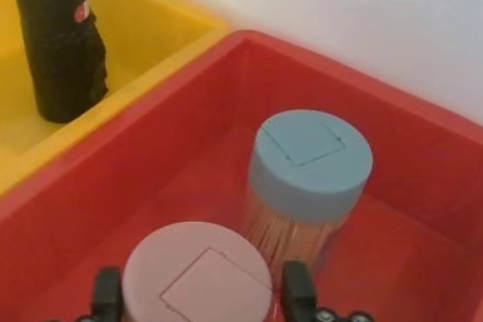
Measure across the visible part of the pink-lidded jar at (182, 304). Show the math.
Physical size ≈ 4.9 cm
Edges: (125, 310), (271, 297)
Size in pixels = √((271 - 125)² + (310 - 297)²) = 147 px
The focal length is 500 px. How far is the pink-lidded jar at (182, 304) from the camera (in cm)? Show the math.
Depth = focal length × physical size / size in pixels = 500 × 4.9 / 147 = 16.7 cm
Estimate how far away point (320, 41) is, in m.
0.29
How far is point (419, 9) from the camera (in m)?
0.24
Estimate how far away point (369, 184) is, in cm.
29.3
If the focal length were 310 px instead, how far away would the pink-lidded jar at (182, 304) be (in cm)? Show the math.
Depth = focal length × physical size / size in pixels = 310 × 4.9 / 147 = 10.3 cm
